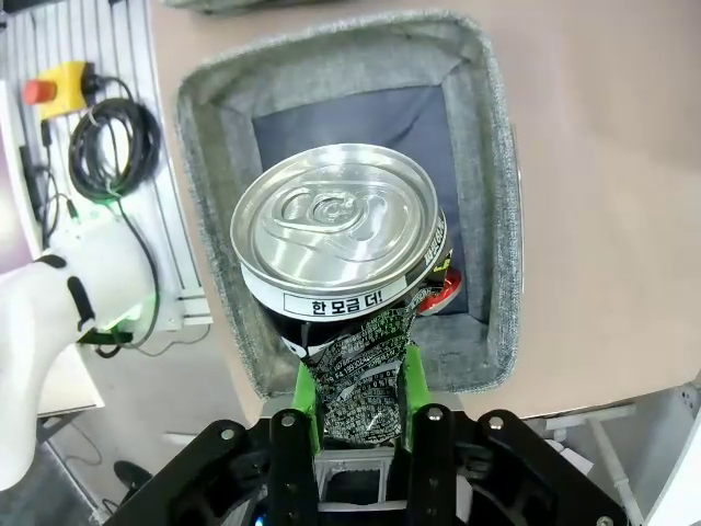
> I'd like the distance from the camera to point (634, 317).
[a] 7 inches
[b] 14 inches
b
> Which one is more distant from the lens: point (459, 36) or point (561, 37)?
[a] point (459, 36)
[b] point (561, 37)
b
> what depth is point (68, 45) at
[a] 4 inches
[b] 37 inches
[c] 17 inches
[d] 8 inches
c
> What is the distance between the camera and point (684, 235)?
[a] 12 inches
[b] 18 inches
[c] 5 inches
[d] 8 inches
a
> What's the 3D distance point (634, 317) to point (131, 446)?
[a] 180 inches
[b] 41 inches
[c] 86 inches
c
